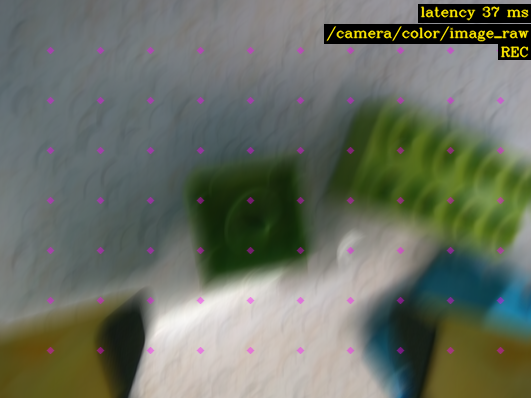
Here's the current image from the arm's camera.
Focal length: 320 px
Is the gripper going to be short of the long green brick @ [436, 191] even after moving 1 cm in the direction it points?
Yes.
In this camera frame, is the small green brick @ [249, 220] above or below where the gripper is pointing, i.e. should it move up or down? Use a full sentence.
Seen from the hand camera, aiming at the small green brick @ [249, 220] calls for a shift up.
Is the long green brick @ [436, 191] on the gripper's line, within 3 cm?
No.
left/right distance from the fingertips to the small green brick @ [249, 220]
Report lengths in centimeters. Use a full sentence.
The left-right offset of the small green brick @ [249, 220] with respect to the end effector is 0.7 cm left.
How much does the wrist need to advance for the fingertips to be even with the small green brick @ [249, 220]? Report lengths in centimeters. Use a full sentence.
Looking down the gripper's axis, the fingertips are behind the small green brick @ [249, 220] by 2.1 cm.
